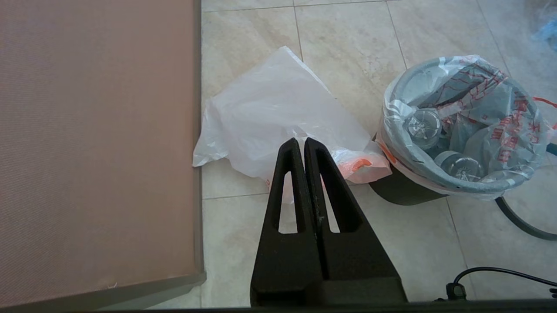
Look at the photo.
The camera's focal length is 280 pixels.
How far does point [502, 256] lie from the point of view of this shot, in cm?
65.9
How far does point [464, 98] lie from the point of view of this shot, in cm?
54.4
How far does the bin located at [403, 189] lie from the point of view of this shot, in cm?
56.9
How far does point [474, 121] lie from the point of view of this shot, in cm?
54.1
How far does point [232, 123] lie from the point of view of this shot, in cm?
53.4
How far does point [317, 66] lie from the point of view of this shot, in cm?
83.5
